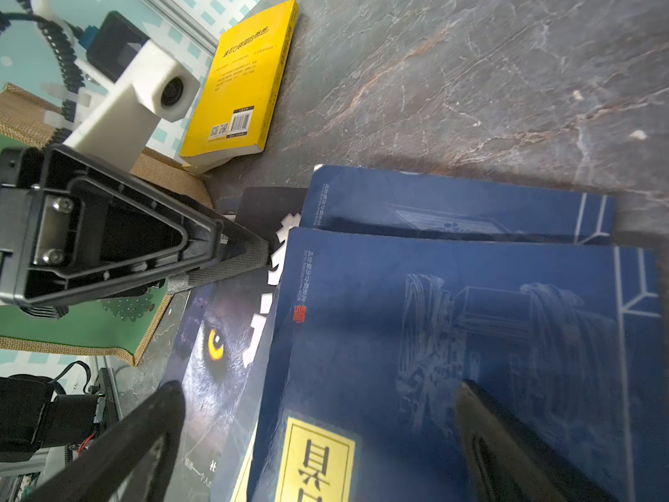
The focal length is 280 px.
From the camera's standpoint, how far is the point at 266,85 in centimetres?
33.1

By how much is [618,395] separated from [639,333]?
18 mm

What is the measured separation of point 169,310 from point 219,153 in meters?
0.21

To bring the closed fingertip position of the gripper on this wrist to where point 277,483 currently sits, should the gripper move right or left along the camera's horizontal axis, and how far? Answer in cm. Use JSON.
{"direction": "left", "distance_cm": 1.8}

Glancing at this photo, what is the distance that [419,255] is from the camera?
4.48 inches

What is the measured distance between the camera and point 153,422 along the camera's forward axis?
81 mm

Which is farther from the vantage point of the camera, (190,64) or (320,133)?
(190,64)

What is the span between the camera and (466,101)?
6.48 inches

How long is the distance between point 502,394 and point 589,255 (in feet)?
0.17

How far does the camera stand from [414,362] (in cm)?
10.5

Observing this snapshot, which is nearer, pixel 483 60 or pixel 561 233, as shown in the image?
pixel 561 233

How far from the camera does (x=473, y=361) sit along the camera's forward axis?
9.9cm

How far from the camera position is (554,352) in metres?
0.09

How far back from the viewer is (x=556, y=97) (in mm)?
134

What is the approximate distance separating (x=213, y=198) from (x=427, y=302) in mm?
364

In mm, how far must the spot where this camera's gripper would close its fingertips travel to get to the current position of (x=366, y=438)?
22

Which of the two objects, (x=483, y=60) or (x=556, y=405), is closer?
(x=556, y=405)

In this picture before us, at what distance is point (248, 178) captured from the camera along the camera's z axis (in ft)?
1.09

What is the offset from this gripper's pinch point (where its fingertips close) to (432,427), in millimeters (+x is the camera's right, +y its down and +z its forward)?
(37, 7, 1)

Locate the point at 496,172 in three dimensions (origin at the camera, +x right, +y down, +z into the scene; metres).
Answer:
(0.080, -0.037, 0.143)

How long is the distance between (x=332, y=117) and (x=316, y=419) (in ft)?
0.73

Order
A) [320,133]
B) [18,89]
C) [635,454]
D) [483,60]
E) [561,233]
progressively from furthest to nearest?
[18,89]
[320,133]
[483,60]
[561,233]
[635,454]

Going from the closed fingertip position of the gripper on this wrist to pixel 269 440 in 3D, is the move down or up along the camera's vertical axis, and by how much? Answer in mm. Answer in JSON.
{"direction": "down", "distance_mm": 23}

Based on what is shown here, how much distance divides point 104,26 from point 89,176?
83 millimetres

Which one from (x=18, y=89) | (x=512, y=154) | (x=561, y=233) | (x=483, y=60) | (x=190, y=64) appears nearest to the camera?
(x=561, y=233)

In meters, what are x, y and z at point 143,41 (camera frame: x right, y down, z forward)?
(-0.110, -0.112, 0.153)

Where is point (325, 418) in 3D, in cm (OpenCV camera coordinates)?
(-0.4, 5.9, 10.9)
